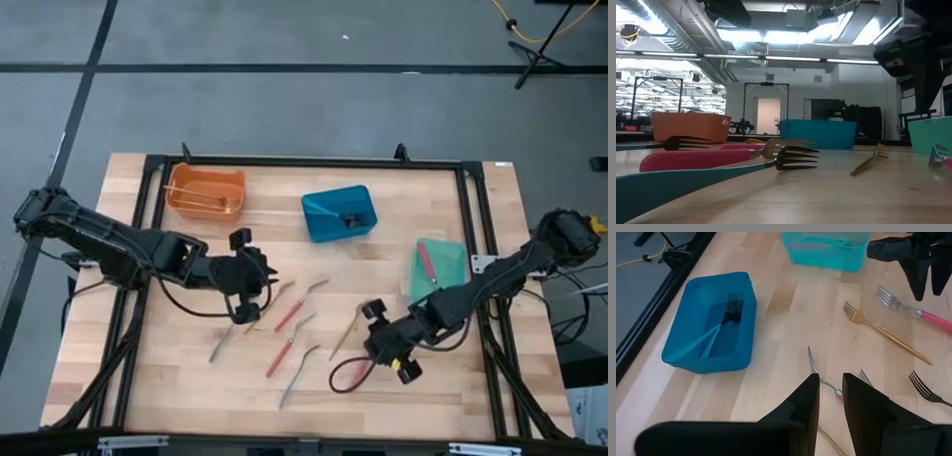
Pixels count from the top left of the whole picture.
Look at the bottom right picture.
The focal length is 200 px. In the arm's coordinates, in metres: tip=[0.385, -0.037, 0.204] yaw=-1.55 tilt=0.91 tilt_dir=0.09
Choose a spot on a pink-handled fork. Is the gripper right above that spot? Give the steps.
Pink-handled fork: pixel (934, 316)
Going straight down, the gripper lands at: (833, 436)
Error right in the picture ≈ 0.189 m
Error up in the picture ≈ 0.187 m
Picture right, in the arm's axes = (cos(yaw), sin(yaw)) = (cos(-1.55), sin(-1.55)) = (0.021, -1.000)
Picture up, in the arm's axes = (-sin(yaw), cos(yaw)) = (1.000, 0.021)
Move = error right × picture right + error up × picture up = 0.189 × (0.021, -1.000) + 0.187 × (1.000, 0.021) = (0.191, -0.185) m
New position = tip + move = (0.385, -0.037) + (0.191, -0.185) = (0.576, -0.222) m
Length of the move = √(0.191² + (-0.185)²) = 0.266 m
Lined up (within 0.02 m)? 0.266 ≥ 0.02, so no
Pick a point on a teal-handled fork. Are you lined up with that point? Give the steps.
Teal-handled fork: pixel (938, 399)
Going straight down, the gripper lands at: (833, 436)
Error right in the picture ≈ 0.155 m
Error up in the picture ≈ 0.046 m
Picture right, in the arm's axes = (cos(yaw), sin(yaw)) = (cos(-1.55), sin(-1.55)) = (0.021, -1.000)
Picture up, in the arm's axes = (-sin(yaw), cos(yaw)) = (1.000, 0.021)
Move = error right × picture right + error up × picture up = 0.155 × (0.021, -1.000) + 0.046 × (1.000, 0.021) = (0.049, -0.154) m
New position = tip + move = (0.385, -0.037) + (0.049, -0.154) = (0.434, -0.191) m
Length of the move = √(0.049² + (-0.154)²) = 0.162 m
Lined up (within 0.02 m)? 0.162 ≥ 0.02, so no
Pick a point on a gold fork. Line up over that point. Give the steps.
Gold fork: pixel (883, 334)
Going straight down, the gripper lands at: (833, 436)
Error right in the picture ≈ 0.100 m
Error up in the picture ≈ 0.166 m
Picture right, in the arm's axes = (cos(yaw), sin(yaw)) = (cos(-1.55), sin(-1.55)) = (0.021, -1.000)
Picture up, in the arm's axes = (-sin(yaw), cos(yaw)) = (1.000, 0.021)
Move = error right × picture right + error up × picture up = 0.100 × (0.021, -1.000) + 0.166 × (1.000, 0.021) = (0.168, -0.097) m
New position = tip + move = (0.385, -0.037) + (0.168, -0.097) = (0.553, -0.134) m
Length of the move = √(0.168² + (-0.097)²) = 0.194 m
Already lined up (within 0.02 m)? 0.194 ≥ 0.02, so no
